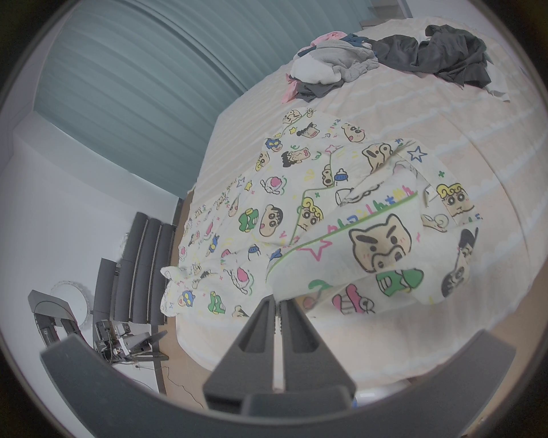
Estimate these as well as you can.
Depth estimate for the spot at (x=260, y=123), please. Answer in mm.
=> About 455 mm.
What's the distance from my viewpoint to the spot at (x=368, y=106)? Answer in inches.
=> It's 8.7 in away.
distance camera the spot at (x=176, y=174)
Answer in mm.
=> The camera is 1654 mm from the spot at (x=176, y=174).
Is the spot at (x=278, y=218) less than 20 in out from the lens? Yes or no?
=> yes
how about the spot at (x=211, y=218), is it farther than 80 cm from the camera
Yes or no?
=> no
